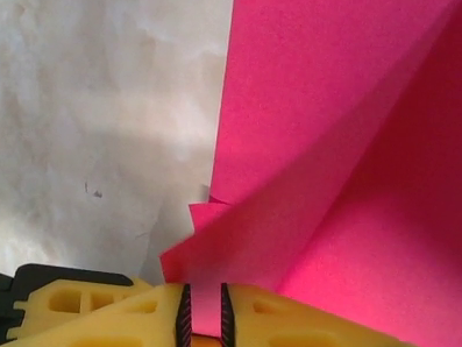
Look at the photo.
The fingertips would draw even with the paper at <368, 19> after a forward move of 1.6 inches.
Aiming the tool tip at the paper at <368, 19> without moving forward requires 1.5 inches right and 1.9 inches up.
